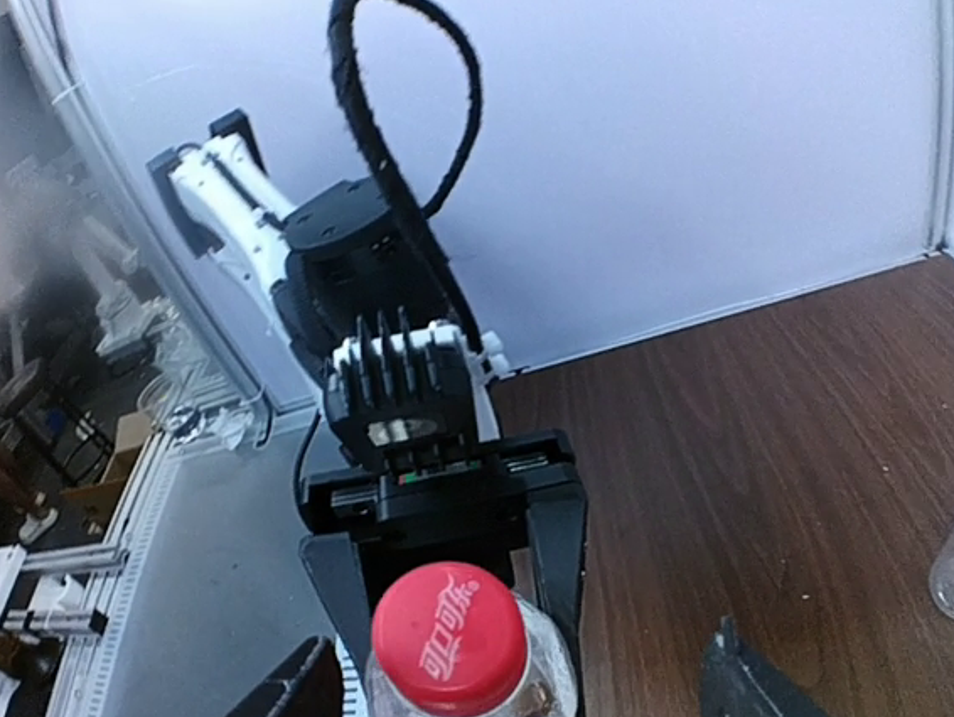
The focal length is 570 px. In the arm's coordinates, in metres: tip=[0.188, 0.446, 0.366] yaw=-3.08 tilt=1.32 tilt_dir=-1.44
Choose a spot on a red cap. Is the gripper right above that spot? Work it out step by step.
Red cap: at (449, 636)
Where the gripper would land: (521, 671)
Gap right in the image ≈ -0.012 m
Gap up in the image ≈ 0.007 m
Image right, in the arm's axes = (cos(yaw), sin(yaw)) = (cos(-3.08), sin(-3.08)) = (-0.998, -0.062)
Image up, in the arm's axes = (-sin(yaw), cos(yaw)) = (0.062, -0.998)
Move = gap right · image right + gap up · image up = -0.012 · (-0.998, -0.062) + 0.007 · (0.062, -0.998) = (0.012, -0.006) m
New position = tip + move = (0.188, 0.446) + (0.012, -0.006) = (0.200, 0.440) m
Distance to move = √(0.012² + (-0.006)²) = 0.013 m
Lined up (within 0.02 m)? 0.013 < 0.02, so yes
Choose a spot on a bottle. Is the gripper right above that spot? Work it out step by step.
Bottle: at (472, 692)
Where the gripper would land: (521, 671)
Gap right in the image ≈ -0.008 m
Gap up in the image ≈ -0.003 m
Image right, in the arm's axes = (cos(yaw), sin(yaw)) = (cos(-3.08), sin(-3.08)) = (-0.998, -0.062)
Image up, in the arm's axes = (-sin(yaw), cos(yaw)) = (0.062, -0.998)
Move = gap right · image right + gap up · image up = -0.008 · (-0.998, -0.062) + (-0.003) · (0.062, -0.998) = (0.008, 0.003) m
New position = tip + move = (0.188, 0.446) + (0.008, 0.003) = (0.196, 0.449) m
Distance to move = √(0.008² + 0.003²) = 0.009 m
Lined up (within 0.02 m)? 0.009 < 0.02, so yes
